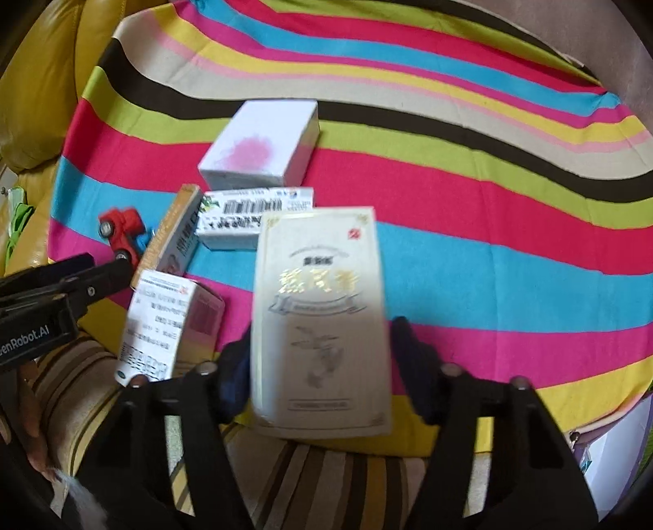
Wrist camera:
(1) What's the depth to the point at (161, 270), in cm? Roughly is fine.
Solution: Roughly 13 centimeters from the viewpoint.
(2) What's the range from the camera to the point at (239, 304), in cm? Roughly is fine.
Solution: Somewhere near 14 centimeters.
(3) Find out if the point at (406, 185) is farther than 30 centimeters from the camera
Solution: no
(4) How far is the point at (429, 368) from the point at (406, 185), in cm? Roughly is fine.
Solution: ~14 centimeters
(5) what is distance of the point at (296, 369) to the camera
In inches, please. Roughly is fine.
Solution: The point at (296, 369) sits about 3 inches away.
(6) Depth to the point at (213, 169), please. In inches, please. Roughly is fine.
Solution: The point at (213, 169) sits about 6 inches away.
